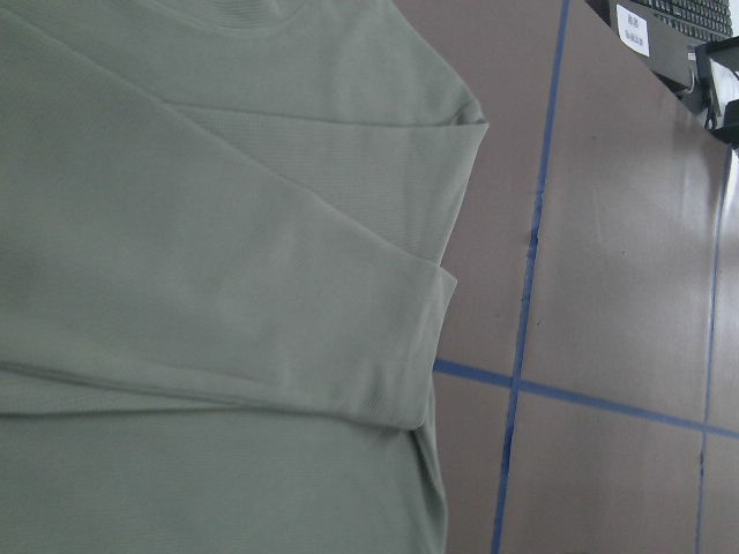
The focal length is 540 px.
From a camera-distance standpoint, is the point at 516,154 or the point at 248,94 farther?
the point at 516,154

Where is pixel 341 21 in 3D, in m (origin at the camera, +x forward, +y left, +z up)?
(0.356, 0.019, 0.172)

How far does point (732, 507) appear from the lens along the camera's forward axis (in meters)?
0.731

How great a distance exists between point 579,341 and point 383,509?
26.2 centimetres

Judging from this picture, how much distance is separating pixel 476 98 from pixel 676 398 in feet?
1.461

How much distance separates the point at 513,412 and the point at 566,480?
104mm

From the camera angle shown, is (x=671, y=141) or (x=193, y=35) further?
(x=671, y=141)

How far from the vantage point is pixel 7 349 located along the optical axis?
0.750 feet

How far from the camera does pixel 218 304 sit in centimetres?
29.1

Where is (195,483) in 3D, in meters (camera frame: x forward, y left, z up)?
(0.280, 0.091, -0.106)

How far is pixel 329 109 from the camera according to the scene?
1.133ft

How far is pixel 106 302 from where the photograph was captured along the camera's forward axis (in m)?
0.256

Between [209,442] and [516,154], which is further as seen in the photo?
[516,154]

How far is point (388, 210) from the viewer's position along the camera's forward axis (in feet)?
1.213

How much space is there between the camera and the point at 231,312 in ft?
0.970

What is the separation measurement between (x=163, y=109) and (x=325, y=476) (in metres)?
0.230

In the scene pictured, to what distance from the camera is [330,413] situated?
333mm

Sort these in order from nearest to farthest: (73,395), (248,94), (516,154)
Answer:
(73,395), (248,94), (516,154)

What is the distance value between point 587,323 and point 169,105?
0.418m

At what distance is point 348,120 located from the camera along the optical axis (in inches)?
13.94

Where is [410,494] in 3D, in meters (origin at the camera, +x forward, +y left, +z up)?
(0.372, -0.028, -0.149)

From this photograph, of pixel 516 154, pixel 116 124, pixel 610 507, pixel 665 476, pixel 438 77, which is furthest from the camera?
pixel 665 476
